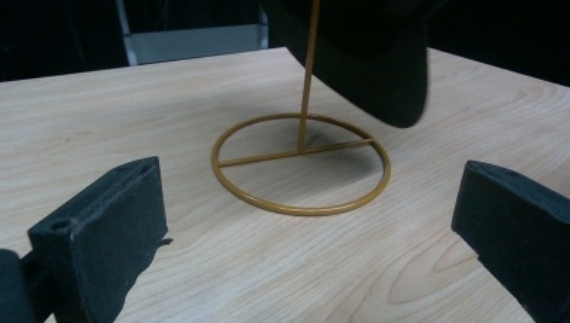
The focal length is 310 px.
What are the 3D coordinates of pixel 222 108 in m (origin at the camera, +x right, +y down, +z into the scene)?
(-0.074, -0.062, 0.362)

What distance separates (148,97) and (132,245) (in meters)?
0.352

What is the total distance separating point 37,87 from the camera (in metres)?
0.392

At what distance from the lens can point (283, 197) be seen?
9.27 inches

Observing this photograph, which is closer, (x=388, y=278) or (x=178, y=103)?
(x=388, y=278)

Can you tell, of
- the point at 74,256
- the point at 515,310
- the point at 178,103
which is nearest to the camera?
the point at 74,256

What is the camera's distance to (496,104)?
40.9 centimetres

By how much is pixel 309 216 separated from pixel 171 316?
10.7 centimetres

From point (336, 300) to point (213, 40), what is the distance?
1826 millimetres

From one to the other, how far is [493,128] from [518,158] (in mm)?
63

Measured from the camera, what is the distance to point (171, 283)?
0.171 metres

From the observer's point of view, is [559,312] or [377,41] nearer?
[559,312]

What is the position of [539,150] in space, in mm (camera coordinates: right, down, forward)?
(258, -12, 315)

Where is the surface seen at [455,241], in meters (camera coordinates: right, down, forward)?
(0.114, 0.053, 0.207)

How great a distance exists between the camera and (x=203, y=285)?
0.563ft

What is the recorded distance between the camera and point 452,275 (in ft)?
0.605

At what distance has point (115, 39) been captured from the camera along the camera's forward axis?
4.987 feet

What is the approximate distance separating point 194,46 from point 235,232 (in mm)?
1737

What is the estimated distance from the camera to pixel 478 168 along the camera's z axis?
84 millimetres

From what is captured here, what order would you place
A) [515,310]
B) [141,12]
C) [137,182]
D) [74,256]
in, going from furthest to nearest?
[141,12]
[515,310]
[137,182]
[74,256]

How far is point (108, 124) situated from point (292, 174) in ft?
0.677

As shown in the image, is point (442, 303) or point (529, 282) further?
point (442, 303)

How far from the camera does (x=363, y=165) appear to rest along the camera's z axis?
27.5 centimetres
